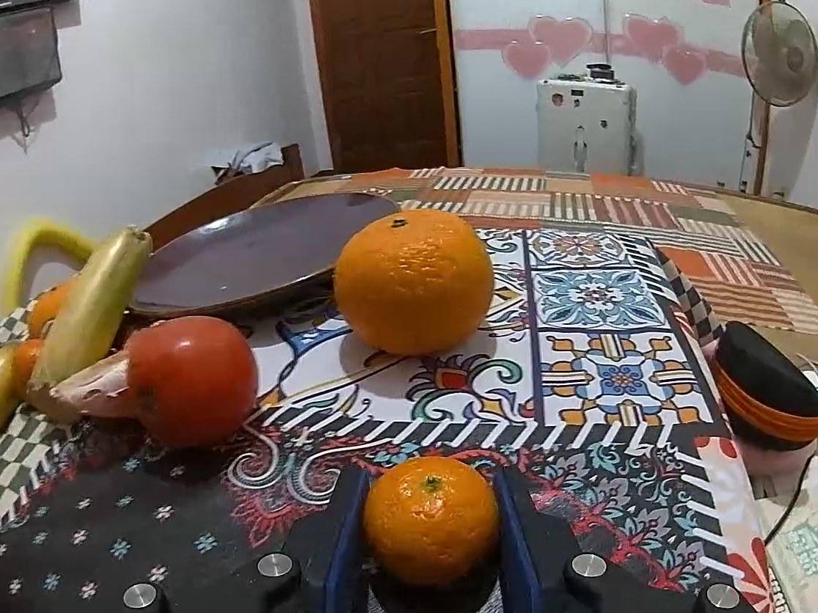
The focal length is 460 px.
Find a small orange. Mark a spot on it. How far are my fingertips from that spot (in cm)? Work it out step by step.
Where the fingertips would meet: at (429, 496), depth ~ 12.9 cm
Small orange: at (431, 520), depth ~ 9.6 cm
Forward = object depth - fingertip depth = 9.6 - 12.9 = -3.3 cm
Right of the fingertips ~ 0.0 cm
Down from the fingertips ~ -0.4 cm
Total distance = sqrt(forward**2 + right**2 + down**2) = sqrt((-3.3)**2 + 0.0**2 + (-0.4)**2) = 3.3 cm
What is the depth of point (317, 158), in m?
2.70
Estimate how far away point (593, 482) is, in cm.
13.0
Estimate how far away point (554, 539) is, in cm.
8.6
